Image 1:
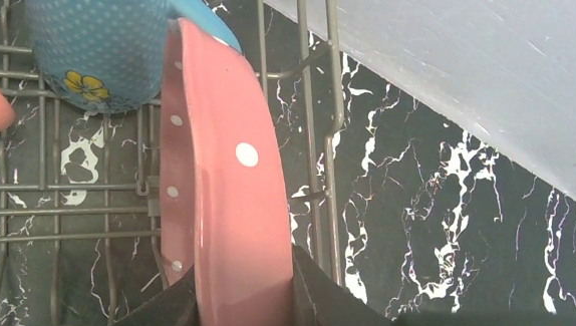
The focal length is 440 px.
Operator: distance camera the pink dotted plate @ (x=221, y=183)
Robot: 10.5 centimetres
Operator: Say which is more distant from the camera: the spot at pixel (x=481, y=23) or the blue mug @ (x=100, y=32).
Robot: the spot at pixel (x=481, y=23)
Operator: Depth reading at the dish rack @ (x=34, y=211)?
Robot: 24.6 centimetres
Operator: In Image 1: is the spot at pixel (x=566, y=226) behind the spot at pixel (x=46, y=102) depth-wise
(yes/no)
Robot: yes
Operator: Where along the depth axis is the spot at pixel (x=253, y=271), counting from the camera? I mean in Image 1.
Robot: 10.3 centimetres
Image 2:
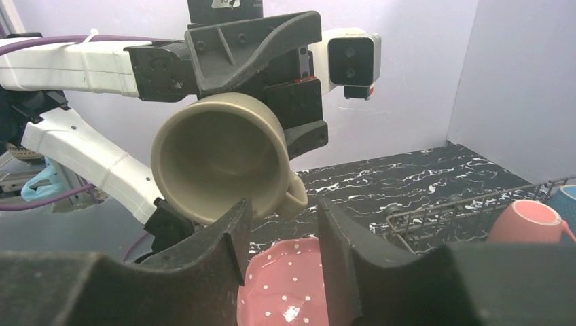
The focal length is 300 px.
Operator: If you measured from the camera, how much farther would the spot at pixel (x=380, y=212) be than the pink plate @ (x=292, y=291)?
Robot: 21.8 centimetres
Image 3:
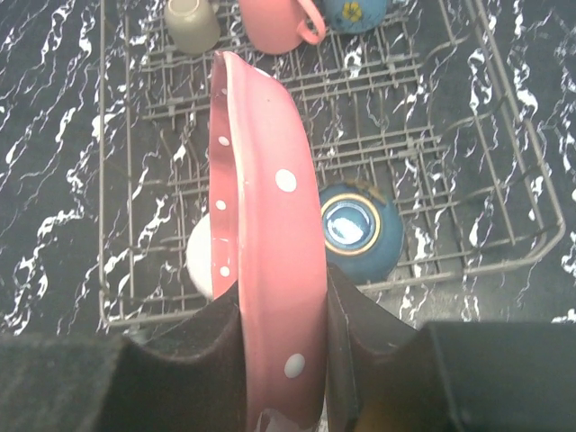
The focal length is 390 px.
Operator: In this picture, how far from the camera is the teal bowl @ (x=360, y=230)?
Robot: 36.6 centimetres
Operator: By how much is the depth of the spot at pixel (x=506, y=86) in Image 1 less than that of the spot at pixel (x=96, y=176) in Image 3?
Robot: 14.9 centimetres
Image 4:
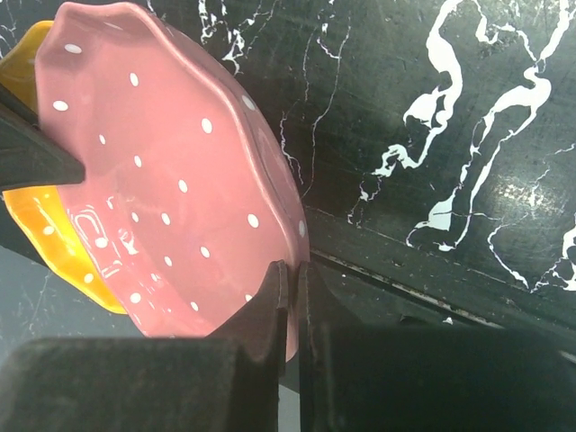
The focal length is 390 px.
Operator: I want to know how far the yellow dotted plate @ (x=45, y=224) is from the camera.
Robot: 27.8 centimetres
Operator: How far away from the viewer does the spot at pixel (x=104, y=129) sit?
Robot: 21.6 centimetres
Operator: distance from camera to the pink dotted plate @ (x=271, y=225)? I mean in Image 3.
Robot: 10.5 centimetres
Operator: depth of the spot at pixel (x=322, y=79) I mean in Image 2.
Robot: 27.3 centimetres
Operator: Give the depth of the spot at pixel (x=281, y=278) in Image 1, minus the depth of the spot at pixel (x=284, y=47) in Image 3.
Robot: -39.8 centimetres
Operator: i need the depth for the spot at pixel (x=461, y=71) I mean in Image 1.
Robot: 36.3 centimetres
